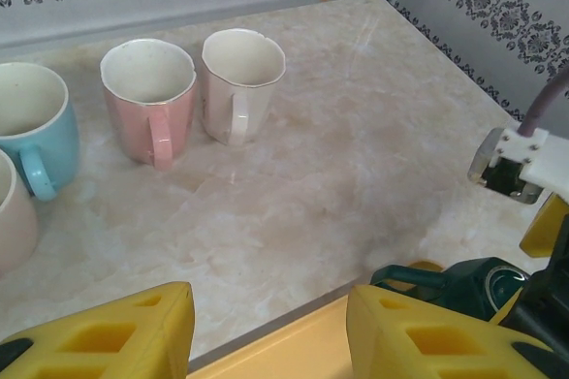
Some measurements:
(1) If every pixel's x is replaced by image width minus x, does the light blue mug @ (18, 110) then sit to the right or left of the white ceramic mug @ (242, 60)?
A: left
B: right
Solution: B
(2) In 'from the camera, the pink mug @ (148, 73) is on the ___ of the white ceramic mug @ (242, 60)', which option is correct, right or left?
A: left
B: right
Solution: A
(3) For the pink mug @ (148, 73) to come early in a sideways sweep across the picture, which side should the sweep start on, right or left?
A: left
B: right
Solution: A
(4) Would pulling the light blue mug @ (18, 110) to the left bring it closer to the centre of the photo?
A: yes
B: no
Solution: B
